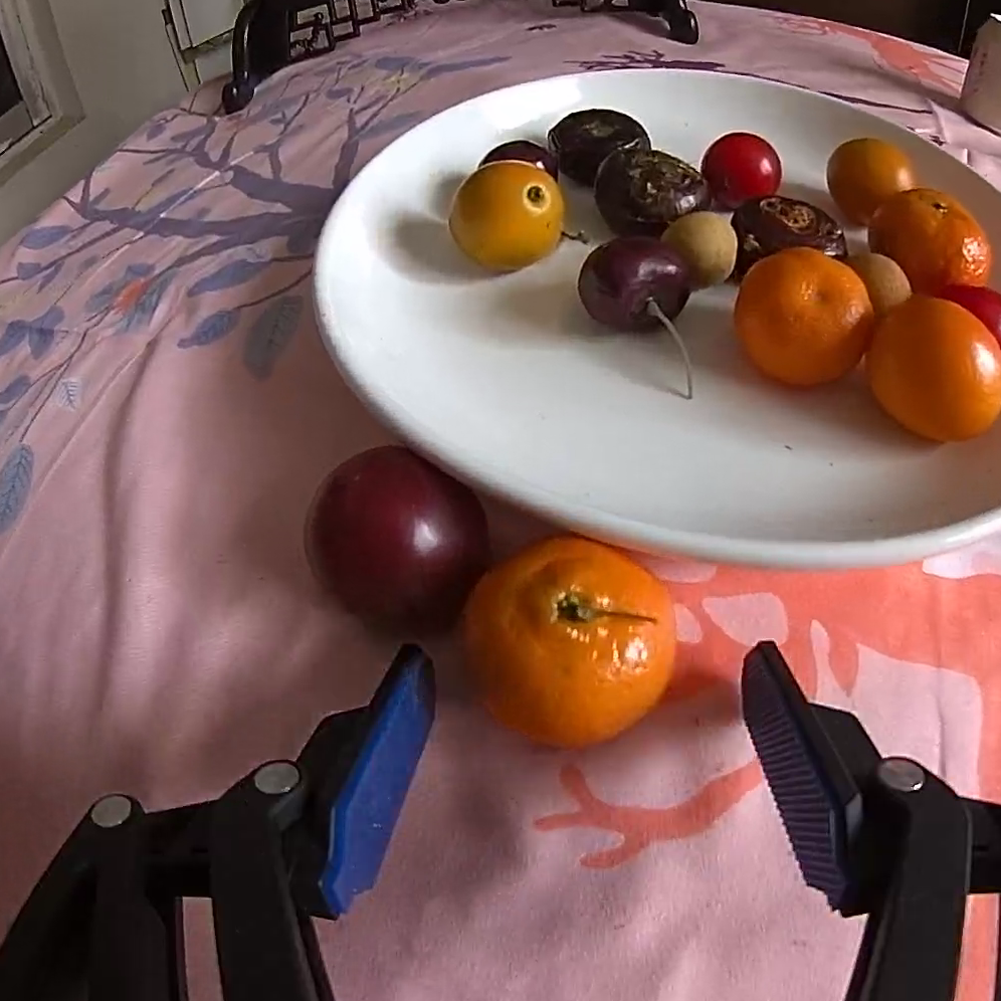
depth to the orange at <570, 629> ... 0.10 m.
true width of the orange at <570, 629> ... 0.04 m.
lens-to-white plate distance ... 0.16 m.
